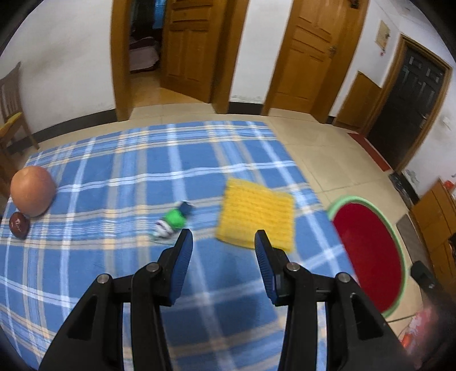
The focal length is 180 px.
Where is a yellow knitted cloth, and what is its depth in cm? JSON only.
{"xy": [255, 217], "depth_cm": 17.7}
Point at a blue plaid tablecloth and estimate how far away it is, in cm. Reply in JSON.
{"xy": [114, 177], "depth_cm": 19.9}
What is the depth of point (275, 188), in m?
0.228
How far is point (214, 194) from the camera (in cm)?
20.7
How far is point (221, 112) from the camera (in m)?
1.483
